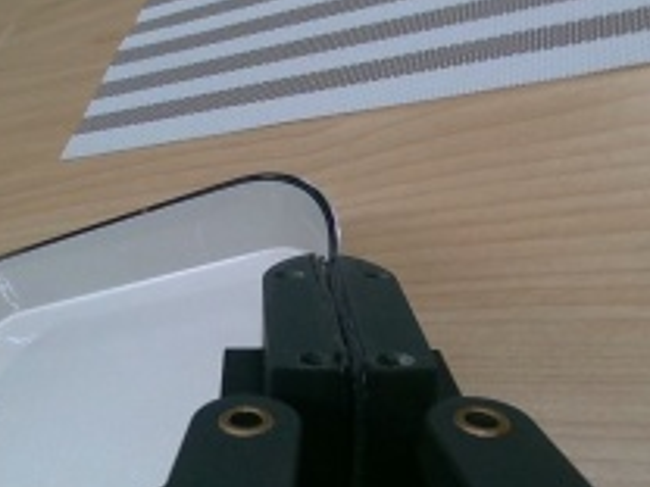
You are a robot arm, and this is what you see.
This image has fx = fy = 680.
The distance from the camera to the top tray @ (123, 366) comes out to 0.188 meters.
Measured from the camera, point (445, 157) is 0.202 meters away.
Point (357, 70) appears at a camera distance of 0.244 meters.
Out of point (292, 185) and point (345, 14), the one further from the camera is point (345, 14).
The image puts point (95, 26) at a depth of 0.352 meters.
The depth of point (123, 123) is 0.280 meters.
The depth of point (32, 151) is 0.293 meters.
